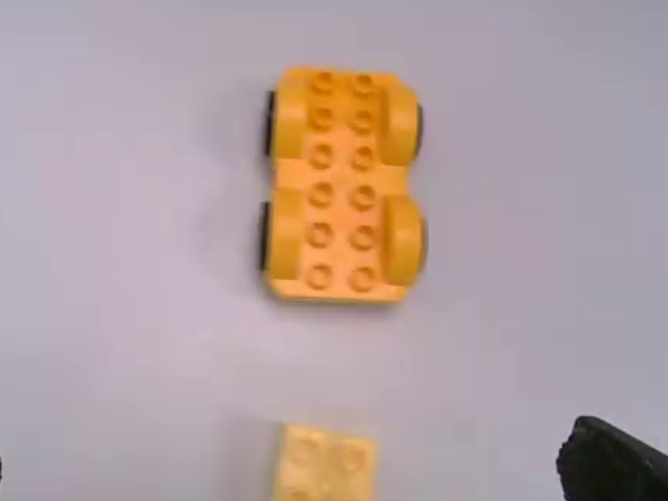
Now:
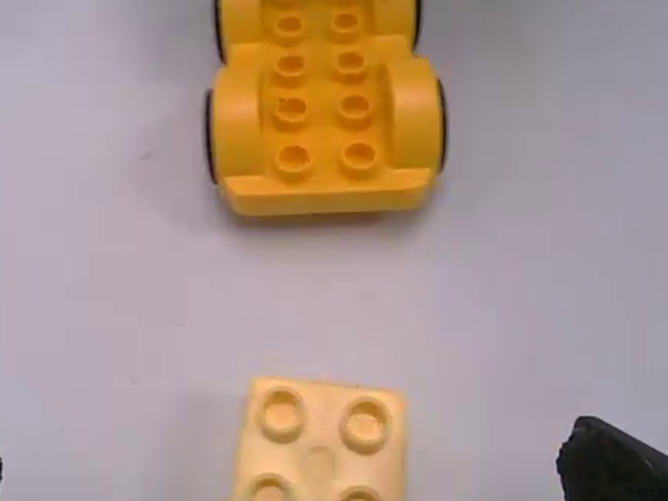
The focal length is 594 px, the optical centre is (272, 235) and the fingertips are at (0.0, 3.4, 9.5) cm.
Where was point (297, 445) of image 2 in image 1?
[312, 469]
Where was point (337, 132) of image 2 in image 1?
[350, 252]
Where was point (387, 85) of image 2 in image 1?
[389, 227]
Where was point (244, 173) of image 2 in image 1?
[287, 278]
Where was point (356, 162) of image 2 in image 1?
[361, 281]
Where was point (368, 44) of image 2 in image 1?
[378, 174]
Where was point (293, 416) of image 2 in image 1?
[312, 453]
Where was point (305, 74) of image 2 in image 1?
[332, 200]
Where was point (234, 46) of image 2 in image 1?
[281, 160]
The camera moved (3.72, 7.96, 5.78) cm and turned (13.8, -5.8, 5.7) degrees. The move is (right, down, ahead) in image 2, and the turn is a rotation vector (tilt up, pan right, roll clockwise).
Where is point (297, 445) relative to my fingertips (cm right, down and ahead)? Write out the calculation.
Match in image 1: (312, 469)
Lens distortion: small
Corrected for the turn = (312, 469) rotated by (-13.8, 5.8, -5.7) degrees = (418, 651)
Shift in y = 651 - 445 = 206 px
Pixels from centre = 651 - 235 = 416 px
Depth = (focal length * move down - pixels from centre * move ahead) / shift = (594 * 7.96 - 416 * 5.78) / 206 = (4728.24 - 2404.48) / 206 = 2323.76 / 206 = 11.3 cm
Right of the camera = (x - centre x) * depth / focal length = (297 - 272) * 11.3 / 594 = 0.5 cm
Down from the camera = (y - centre y) * depth / focal length = (445 - 235) * 11.3 / 594 = 4.0 cm
From the fingertips = (right, down, depth) - fingertips = (0.5, 4.0, 11.3) - (0.0, 3.4, 9.5) = (0.5, 0.6, 1.8) cm
Between the fingers? maybe
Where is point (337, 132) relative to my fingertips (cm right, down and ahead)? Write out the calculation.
Match in image 1: (350, 252)
Lens distortion: small
Corrected for the turn = (350, 252) rotated by (-13.8, 5.8, -5.7) degrees = (425, 389)
Shift in y = 389 - 132 = 257 px
Pixels from centre = 389 - 235 = 154 px
Depth = (focal length * move down - pixels from centre * move ahead) / shift = (594 * 7.96 - 154 * 5.78) / 257 = (4728.24 - 890.12) / 257 = 3838.12 / 257 = 14.9 cm
Right of the camera = (x - centre x) * depth / focal length = (337 - 272) * 14.9 / 594 = 1.6 cm
Down from the camera = (y - centre y) * depth / focal length = (132 - 235) * 14.9 / 594 = -2.6 cm
From the fingertips = (right, down, depth) - fingertips = (1.6, -2.6, 14.9) - (0.0, 3.4, 9.5) = (1.6, -6.0, 5.4) cm
Between the fingers? no
